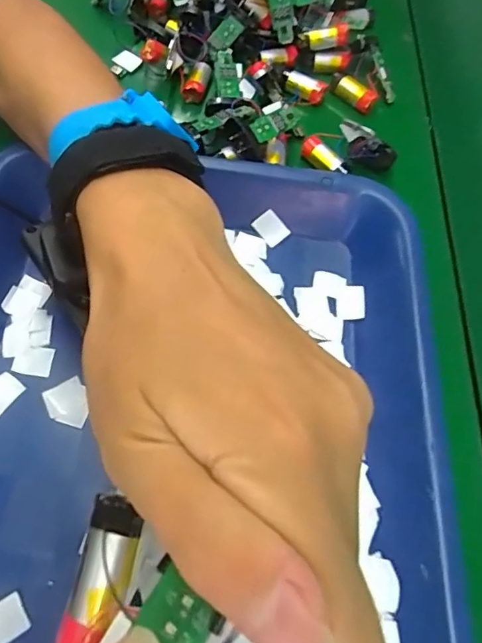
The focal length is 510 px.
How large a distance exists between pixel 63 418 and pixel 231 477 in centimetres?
16.6

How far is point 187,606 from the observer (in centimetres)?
12.4

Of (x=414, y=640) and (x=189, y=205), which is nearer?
(x=189, y=205)

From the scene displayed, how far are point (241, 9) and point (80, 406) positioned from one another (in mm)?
293

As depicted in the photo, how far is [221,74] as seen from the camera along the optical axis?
34.4cm

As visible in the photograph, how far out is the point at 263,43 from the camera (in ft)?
1.227

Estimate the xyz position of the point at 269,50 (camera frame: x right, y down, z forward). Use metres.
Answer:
(0.022, -0.207, 0.367)

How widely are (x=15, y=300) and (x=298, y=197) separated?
17.6 centimetres

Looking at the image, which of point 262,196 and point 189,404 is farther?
point 262,196

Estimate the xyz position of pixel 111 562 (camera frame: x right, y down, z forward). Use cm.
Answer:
(-3.4, 6.0, 14.1)

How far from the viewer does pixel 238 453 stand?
0.394 ft

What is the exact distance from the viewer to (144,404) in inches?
5.11

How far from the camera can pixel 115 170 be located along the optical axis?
178 mm

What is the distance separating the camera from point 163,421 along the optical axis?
0.421ft

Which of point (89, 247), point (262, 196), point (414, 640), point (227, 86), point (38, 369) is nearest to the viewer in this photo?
point (89, 247)

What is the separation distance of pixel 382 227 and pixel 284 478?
226mm

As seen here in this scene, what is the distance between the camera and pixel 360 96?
1.202 feet

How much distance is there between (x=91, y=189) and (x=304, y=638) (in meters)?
0.140

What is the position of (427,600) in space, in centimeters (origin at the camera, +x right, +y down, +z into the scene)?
(7.2, 10.8, 23.9)

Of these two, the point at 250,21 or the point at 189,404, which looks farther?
the point at 250,21

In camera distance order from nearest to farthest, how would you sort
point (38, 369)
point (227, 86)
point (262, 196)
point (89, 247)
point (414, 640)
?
point (89, 247)
point (414, 640)
point (38, 369)
point (262, 196)
point (227, 86)

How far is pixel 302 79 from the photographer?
0.362 meters
